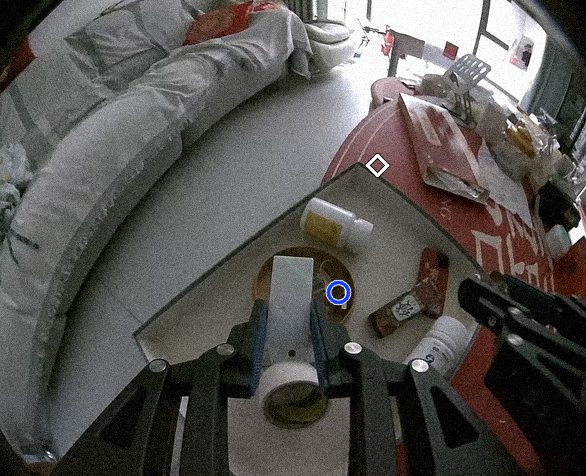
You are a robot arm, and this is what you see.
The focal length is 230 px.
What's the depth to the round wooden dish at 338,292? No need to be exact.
Its depth is about 7 inches.
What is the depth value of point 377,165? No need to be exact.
The depth is 11 inches.
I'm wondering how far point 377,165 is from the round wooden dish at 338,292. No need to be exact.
Best guess: 8 inches.
